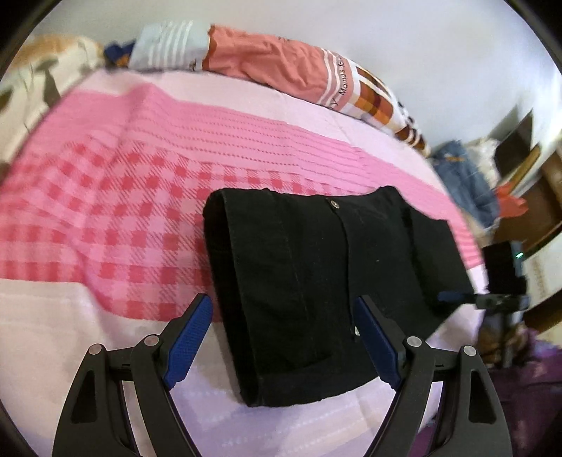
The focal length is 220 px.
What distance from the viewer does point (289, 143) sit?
0.949ft

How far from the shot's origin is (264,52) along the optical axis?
1.032 ft

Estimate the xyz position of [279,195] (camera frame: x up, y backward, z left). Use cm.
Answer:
(3.2, -16.1, 0.2)

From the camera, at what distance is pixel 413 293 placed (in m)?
0.244

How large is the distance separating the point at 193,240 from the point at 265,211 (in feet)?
0.219

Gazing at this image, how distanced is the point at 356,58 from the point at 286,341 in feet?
2.353

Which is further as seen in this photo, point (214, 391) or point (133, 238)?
point (133, 238)

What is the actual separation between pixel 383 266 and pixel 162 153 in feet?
0.847

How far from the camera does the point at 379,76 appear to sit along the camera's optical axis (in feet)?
1.682

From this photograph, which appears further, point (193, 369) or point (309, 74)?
point (309, 74)

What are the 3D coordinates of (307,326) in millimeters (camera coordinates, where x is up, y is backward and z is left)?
(-55, -126, -16)

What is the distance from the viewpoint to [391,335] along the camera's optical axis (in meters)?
0.075

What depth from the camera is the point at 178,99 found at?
242 millimetres

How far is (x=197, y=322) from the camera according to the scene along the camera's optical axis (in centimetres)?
9.2

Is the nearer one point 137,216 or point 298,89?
point 137,216

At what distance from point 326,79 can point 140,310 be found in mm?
523

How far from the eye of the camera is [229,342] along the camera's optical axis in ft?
0.441

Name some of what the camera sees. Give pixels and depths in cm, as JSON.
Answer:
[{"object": "rolled salmon-and-plaid blanket", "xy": [281, 70], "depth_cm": 35.2}, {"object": "pink bedsheet", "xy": [141, 197], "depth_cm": 15.4}]
